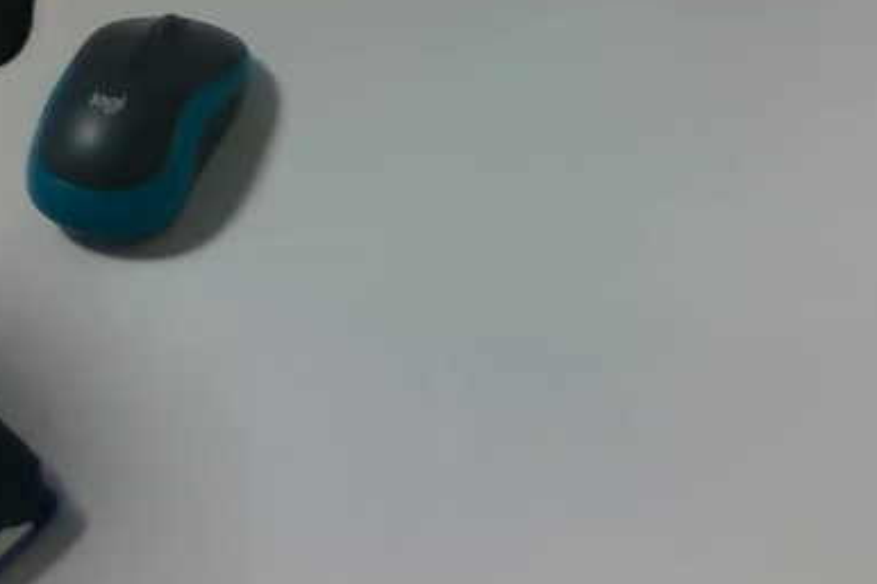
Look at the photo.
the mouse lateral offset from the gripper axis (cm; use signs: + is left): 7.9
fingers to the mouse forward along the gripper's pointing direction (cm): 30.8
